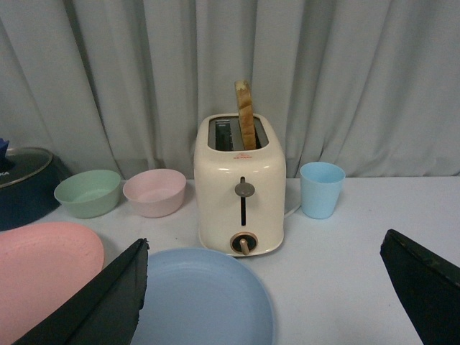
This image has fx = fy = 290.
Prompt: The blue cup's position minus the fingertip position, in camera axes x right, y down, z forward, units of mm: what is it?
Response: 149, 33, 393

